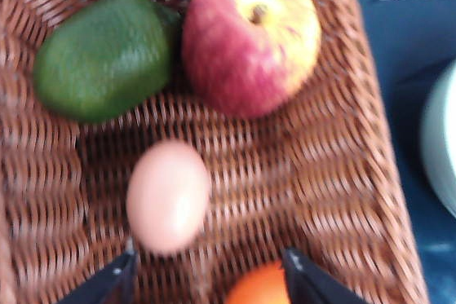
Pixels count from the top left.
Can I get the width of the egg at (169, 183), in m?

0.042

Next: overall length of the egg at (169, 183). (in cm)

6.1

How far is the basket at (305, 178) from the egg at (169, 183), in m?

0.088

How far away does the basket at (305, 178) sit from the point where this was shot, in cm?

22.6

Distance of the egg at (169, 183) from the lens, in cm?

18.7

